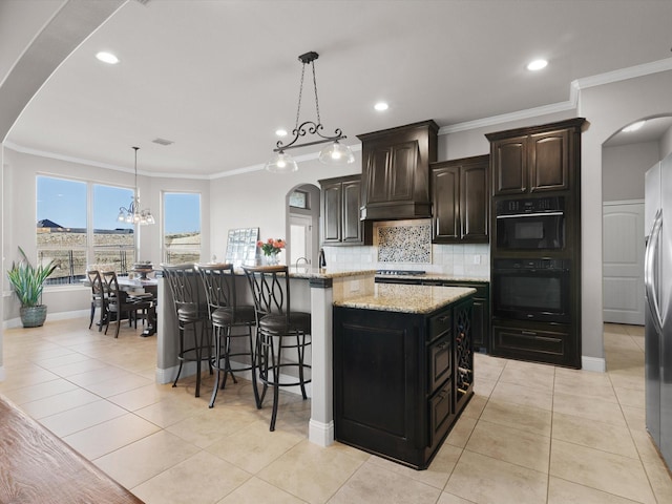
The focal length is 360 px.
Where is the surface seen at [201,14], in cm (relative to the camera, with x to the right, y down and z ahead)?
(-100, -177, 264)

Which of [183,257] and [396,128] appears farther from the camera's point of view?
[183,257]

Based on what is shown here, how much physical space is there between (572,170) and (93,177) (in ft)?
26.7

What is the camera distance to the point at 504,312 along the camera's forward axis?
4.12 metres

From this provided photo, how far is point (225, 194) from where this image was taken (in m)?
8.07

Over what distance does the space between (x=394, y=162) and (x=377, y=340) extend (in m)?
3.41

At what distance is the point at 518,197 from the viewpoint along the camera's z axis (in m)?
4.02

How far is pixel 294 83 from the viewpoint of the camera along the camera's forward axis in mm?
3773

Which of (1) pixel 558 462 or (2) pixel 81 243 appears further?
(2) pixel 81 243

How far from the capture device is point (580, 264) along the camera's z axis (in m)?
3.72

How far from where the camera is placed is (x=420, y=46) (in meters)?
3.08

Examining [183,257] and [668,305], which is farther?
[183,257]

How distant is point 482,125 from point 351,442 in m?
4.33

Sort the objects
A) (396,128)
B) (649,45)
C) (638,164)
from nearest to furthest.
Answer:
(649,45), (396,128), (638,164)

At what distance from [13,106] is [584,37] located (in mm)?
4603

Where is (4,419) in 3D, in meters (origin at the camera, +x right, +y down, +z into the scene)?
(-1.12, 0.57, 1.20)

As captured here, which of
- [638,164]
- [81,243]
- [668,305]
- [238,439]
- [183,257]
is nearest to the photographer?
[668,305]

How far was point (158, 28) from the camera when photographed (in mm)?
2812

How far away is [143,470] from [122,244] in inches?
266

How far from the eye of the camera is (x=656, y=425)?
7.23ft

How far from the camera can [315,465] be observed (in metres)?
2.13

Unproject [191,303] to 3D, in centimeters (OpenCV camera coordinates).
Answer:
(-133, 48, 328)

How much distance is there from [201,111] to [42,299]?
190 inches
